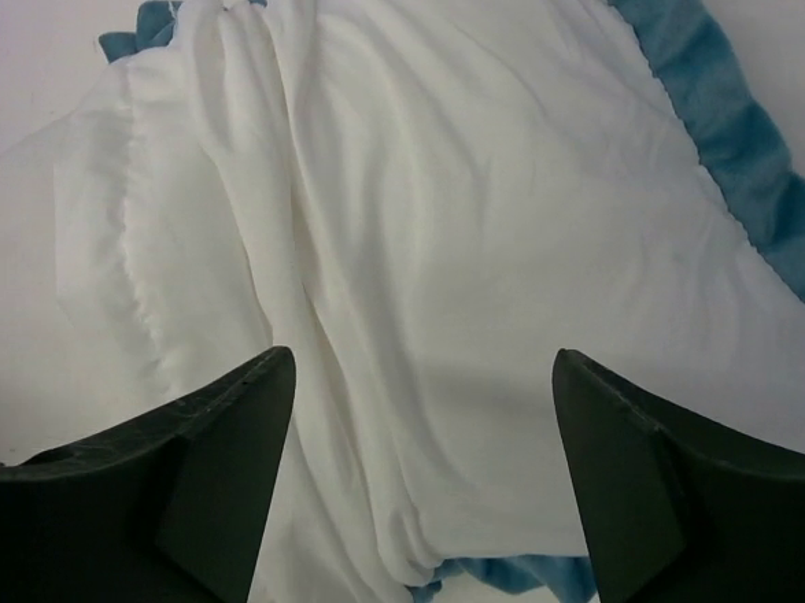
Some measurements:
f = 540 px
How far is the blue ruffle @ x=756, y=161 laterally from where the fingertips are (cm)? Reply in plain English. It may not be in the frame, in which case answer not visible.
It comes to 15.3 cm right.

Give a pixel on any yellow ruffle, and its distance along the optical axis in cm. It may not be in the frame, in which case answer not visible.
not visible

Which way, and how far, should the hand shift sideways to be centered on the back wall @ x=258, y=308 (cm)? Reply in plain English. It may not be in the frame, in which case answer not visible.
not visible

